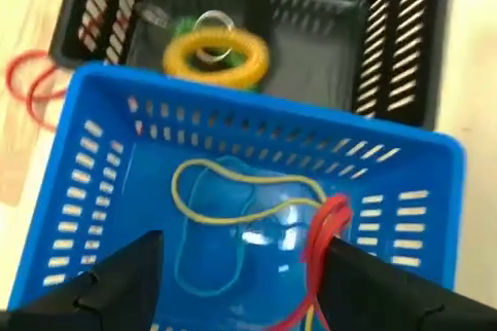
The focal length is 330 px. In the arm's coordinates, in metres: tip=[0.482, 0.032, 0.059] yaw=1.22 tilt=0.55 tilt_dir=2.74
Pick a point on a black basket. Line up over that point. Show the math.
Black basket: pixel (355, 47)
Spot straight below the gripper: (220, 244)
Gap right in the image ≈ 0.078 m
Gap up in the image ≈ 0.110 m
Image right, in the arm's axes = (cos(yaw), sin(yaw)) = (cos(1.22), sin(1.22)) = (0.344, 0.939)
Image up, in the arm's axes = (-sin(yaw), cos(yaw)) = (-0.939, 0.344)
Move = gap right × image right + gap up × image up = 0.078 × (0.344, 0.939) + 0.110 × (-0.939, 0.344) = (-0.076, 0.111) m
New position = tip + move = (0.482, 0.032) + (-0.076, 0.111) = (0.406, 0.143) m
Length of the move = √((-0.076)² + 0.111²) = 0.135 m
Lined up already (within 0.02 m)? 0.135 ≥ 0.02, so no
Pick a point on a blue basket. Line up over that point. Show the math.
Blue basket: pixel (145, 121)
Spot straight below the gripper: (220, 244)
Gap right in the image ≈ -0.037 m
Gap up in the image ≈ 0.056 m
Image right, in the arm's axes = (cos(yaw), sin(yaw)) = (cos(1.22), sin(1.22)) = (0.344, 0.939)
Image up, in the arm's axes = (-sin(yaw), cos(yaw)) = (-0.939, 0.344)
Move = gap right × image right + gap up × image up = -0.037 × (0.344, 0.939) + 0.056 × (-0.939, 0.344) = (-0.065, -0.015) m
New position = tip + move = (0.482, 0.032) + (-0.065, -0.015) = (0.417, 0.017) m
Length of the move = √((-0.065)² + (-0.015)²) = 0.067 m
Lined up already (within 0.02 m)? 0.067 ≥ 0.02, so no
